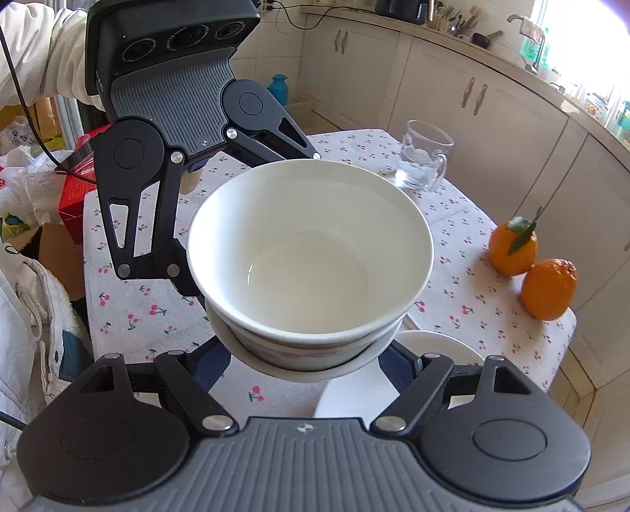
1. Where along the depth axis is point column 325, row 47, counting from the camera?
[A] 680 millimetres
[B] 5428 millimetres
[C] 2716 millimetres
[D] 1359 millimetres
[D] 1359 millimetres
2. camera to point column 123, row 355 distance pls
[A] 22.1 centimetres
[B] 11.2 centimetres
[A] 22.1 centimetres
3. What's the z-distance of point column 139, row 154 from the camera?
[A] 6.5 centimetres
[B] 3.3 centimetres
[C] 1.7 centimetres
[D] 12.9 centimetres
[D] 12.9 centimetres
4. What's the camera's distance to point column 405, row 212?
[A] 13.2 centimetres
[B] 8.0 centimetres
[A] 13.2 centimetres
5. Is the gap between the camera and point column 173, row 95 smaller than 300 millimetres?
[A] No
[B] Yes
[B] Yes
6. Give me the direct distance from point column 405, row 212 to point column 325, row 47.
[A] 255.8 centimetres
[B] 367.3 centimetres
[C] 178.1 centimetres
[C] 178.1 centimetres
